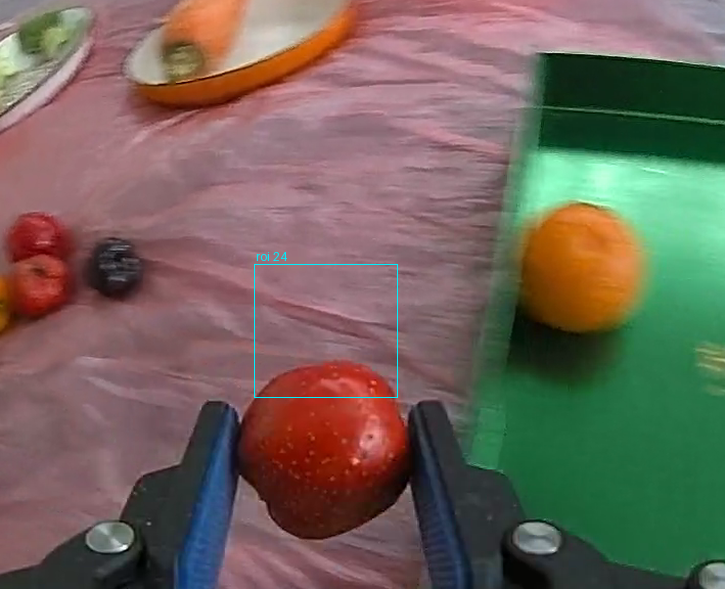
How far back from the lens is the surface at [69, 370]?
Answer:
0.249 m.
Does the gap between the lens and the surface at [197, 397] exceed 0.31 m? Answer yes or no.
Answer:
No.
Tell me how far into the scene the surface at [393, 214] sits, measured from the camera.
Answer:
0.268 m.
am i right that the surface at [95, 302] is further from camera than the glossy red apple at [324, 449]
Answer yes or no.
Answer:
Yes.
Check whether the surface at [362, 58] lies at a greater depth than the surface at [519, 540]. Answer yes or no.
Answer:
Yes.
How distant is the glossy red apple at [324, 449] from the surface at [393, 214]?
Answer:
0.177 m.
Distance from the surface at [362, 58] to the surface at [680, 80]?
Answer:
0.189 m.
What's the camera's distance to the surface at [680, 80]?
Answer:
0.267 m.
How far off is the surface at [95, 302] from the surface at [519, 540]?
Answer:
0.248 m.
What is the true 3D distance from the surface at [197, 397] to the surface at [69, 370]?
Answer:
0.068 m.
